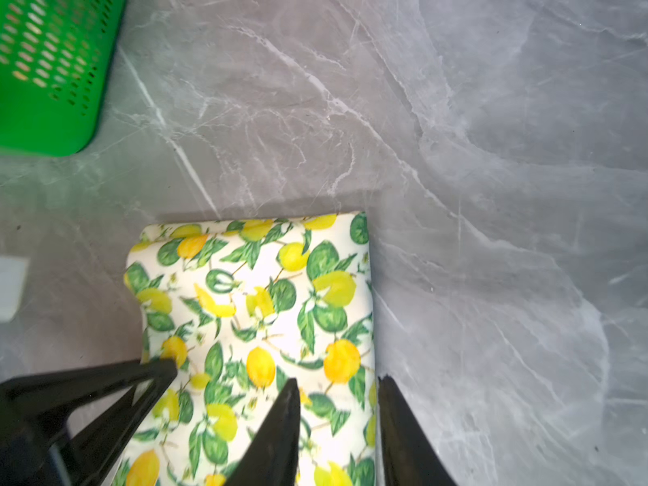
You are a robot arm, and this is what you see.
Order the point at (608,276) and the point at (76,241) by distance to the camera: which is closest?
Answer:
The point at (608,276).
The point at (532,340) further away than the point at (174,415)?
Answer:
No.
how far away is the point at (508,232) from the camera in this shot
Answer:
17.1 centimeters.
Estimate depth: the point at (41,463).
Answer:
14.2 centimeters.
Find the depth of the point at (293,420).
Answer:
8.3 centimeters.
In three-dimensional space, how far apart are the point at (41,463) and the point at (174,415)?
Answer:
6.8 centimeters.
Can you estimate how far the point at (508,232) is from the point at (608,276)?
Answer:
5.8 centimeters.
how far the point at (293,420) from the point at (76,241)
Answer:
29.8 centimeters.
